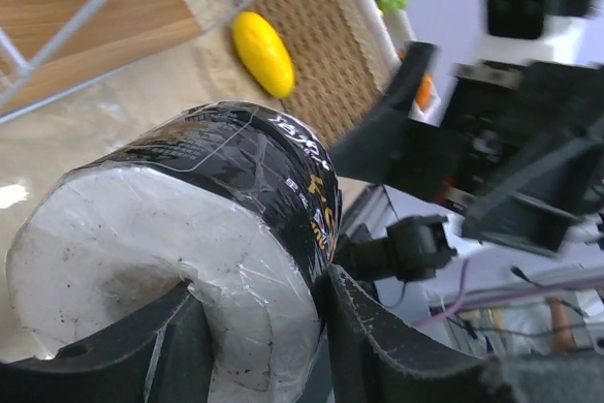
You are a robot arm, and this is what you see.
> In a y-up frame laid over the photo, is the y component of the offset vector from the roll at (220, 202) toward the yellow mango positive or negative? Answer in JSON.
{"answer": "positive"}
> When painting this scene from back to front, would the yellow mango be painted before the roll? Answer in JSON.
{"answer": "yes"}
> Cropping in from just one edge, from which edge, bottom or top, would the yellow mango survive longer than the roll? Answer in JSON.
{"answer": "bottom"}
